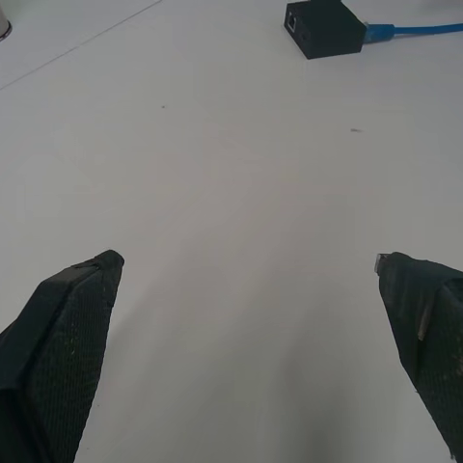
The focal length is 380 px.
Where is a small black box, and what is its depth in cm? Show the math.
Location: (324, 28)
Endpoints: (289, 32), (361, 22)
Span in pixels = sqrt((361 - 289)^2 + (32 - 22)^2) = 73 px
Actual span: about 5.4 cm
Distance = focal length * actual span / span in pixels = 380 * 5.4 / 73 = 28.1 cm
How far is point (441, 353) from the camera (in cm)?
7.2
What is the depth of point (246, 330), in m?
0.154
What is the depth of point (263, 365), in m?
0.144
